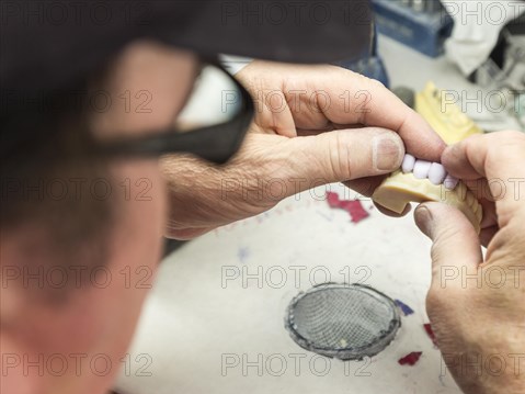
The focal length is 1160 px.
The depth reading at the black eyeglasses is 81 cm.
